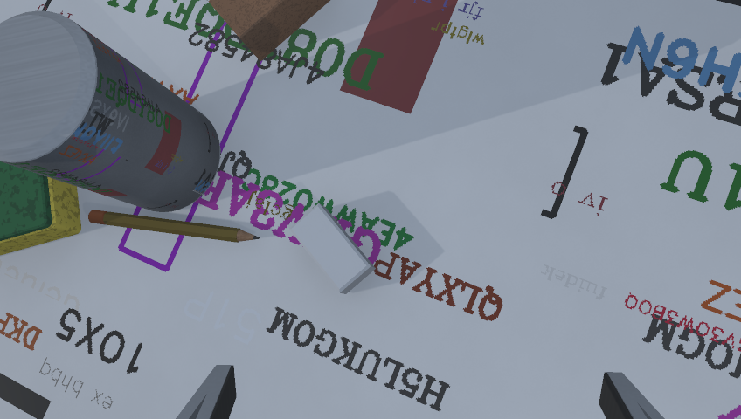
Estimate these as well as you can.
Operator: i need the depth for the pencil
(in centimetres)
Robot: 34.4
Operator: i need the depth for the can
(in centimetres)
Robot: 24.6
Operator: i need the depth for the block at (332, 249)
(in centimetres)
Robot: 31.3
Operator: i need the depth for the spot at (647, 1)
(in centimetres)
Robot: 32.0
